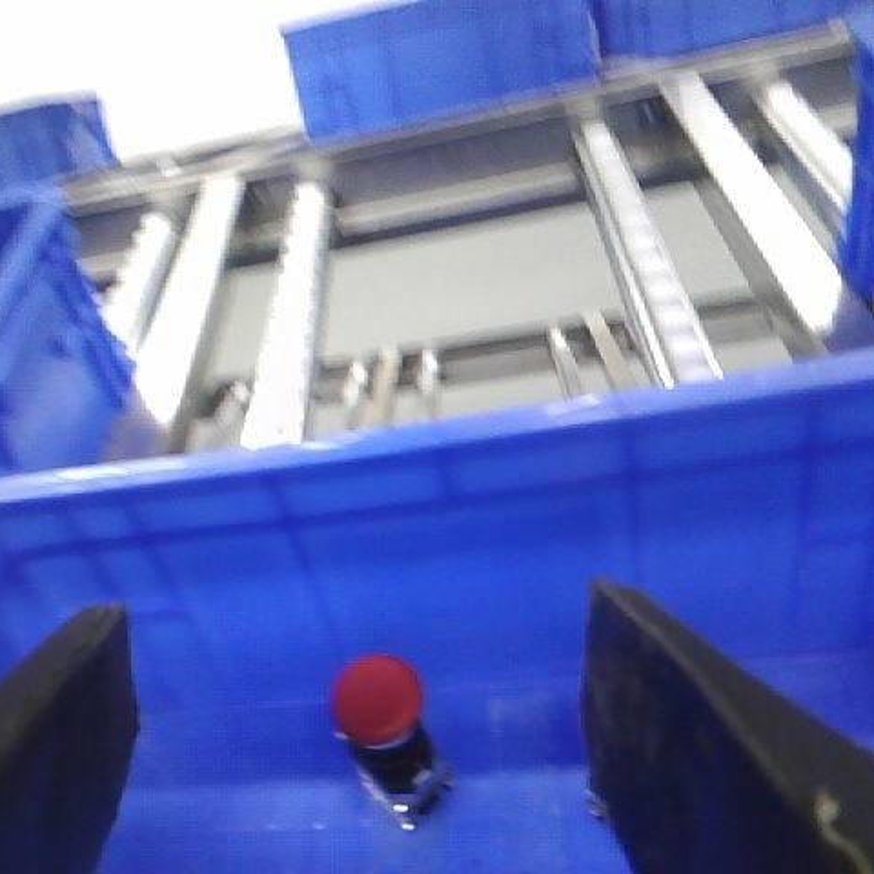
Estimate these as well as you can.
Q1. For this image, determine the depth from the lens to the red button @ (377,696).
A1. It's roughly 36.3 cm from the lens.

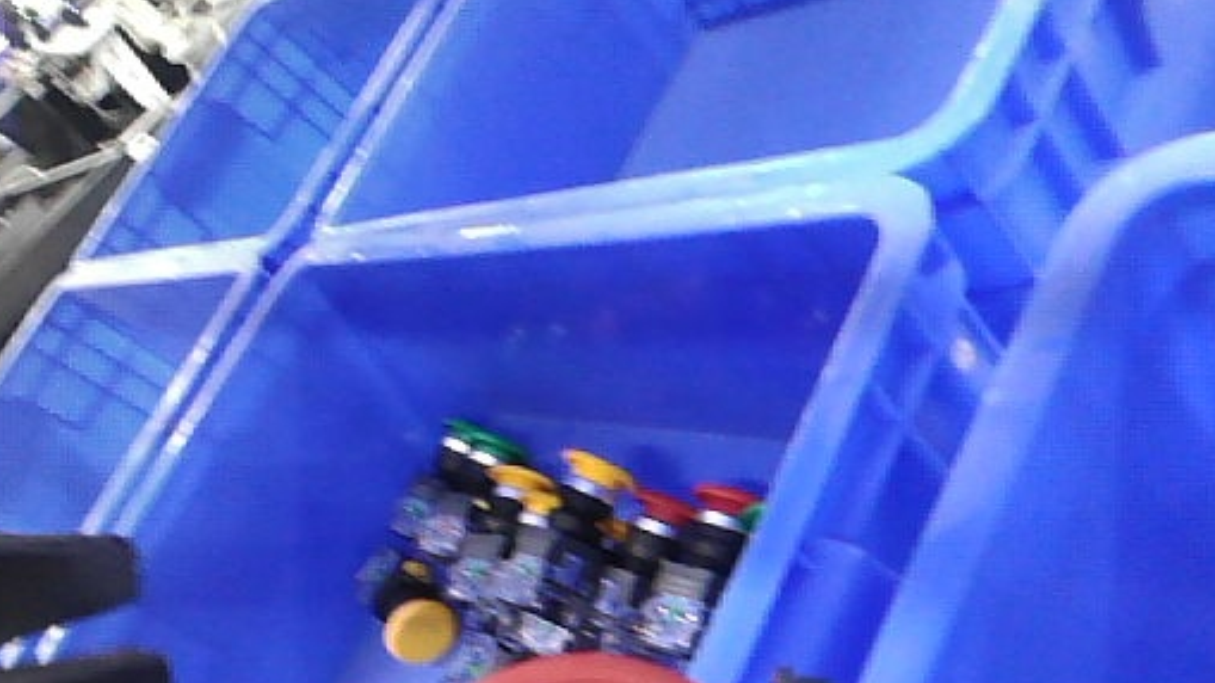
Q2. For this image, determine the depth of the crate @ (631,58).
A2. It's roughly 79.2 cm from the lens.

